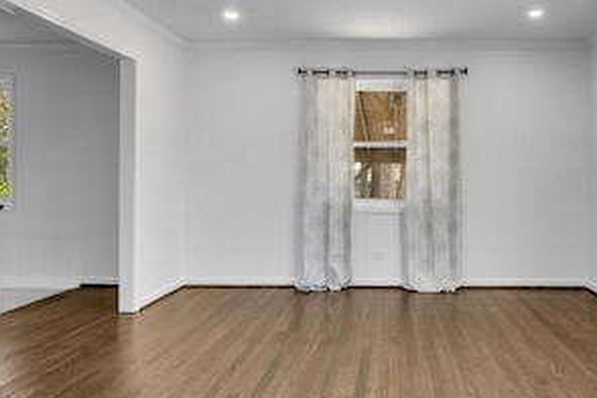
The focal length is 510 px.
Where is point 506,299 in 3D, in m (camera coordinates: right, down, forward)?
(2.04, 0.97, 4.71)

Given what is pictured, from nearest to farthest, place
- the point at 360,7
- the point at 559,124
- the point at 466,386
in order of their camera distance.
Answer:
the point at 466,386, the point at 360,7, the point at 559,124

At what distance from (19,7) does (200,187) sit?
2.67 meters

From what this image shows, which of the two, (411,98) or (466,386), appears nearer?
(466,386)

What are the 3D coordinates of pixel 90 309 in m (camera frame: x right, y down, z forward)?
(-1.77, 0.97, 5.01)

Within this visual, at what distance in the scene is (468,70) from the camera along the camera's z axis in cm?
508

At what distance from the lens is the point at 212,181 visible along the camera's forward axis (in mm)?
5705

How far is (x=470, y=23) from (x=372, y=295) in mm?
2789

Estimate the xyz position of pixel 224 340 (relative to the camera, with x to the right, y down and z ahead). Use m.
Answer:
(-0.48, 1.00, 3.88)

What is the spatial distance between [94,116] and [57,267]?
1679mm

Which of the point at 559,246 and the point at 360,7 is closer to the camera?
the point at 360,7

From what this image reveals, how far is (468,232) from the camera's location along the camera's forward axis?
520 cm

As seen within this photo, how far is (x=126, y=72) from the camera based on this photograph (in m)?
4.75

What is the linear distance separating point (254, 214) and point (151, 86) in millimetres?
1629

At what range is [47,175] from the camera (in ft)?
20.0

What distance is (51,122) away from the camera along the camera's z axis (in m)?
6.05

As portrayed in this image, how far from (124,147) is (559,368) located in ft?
12.7

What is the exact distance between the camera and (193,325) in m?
4.29

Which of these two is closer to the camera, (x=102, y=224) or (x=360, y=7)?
(x=360, y=7)

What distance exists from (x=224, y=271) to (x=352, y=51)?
8.89ft

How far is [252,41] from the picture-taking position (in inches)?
215

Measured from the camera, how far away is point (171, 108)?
544cm

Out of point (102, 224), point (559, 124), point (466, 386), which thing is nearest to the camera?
point (466, 386)
